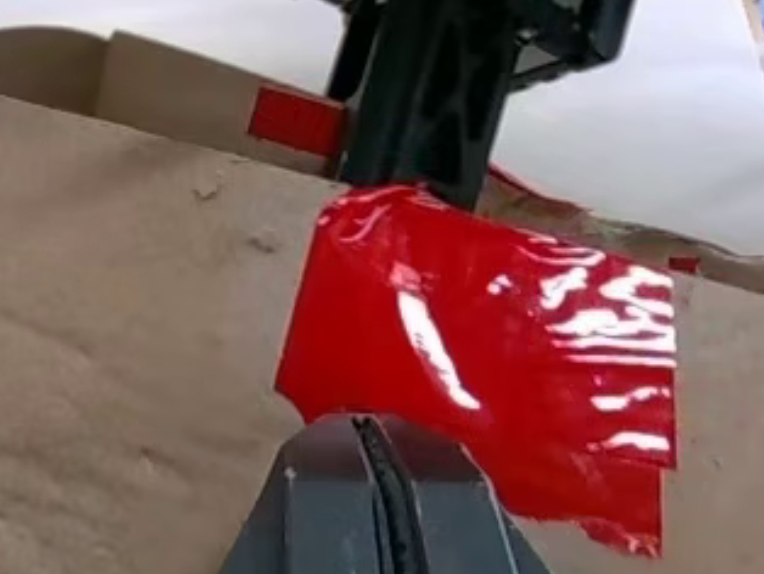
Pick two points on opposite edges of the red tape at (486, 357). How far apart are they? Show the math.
Actual size ≈ 4.6 cm
Edges: (301, 294), (672, 420)
Apparent size = √((672 − 301)² + (420 − 294)²) = 392 px
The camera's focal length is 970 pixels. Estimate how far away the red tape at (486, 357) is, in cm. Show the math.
Distance from the camera = focal length × actual size / apparent size = 970 × 4.6 / 392 = 11.4 cm
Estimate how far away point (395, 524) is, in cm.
7.4
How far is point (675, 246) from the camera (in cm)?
15.9
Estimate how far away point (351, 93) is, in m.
0.183
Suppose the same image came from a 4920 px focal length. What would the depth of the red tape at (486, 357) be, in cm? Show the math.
Distance from the camera = focal length × actual size / apparent size = 4920 × 4.6 / 392 = 57.7 cm
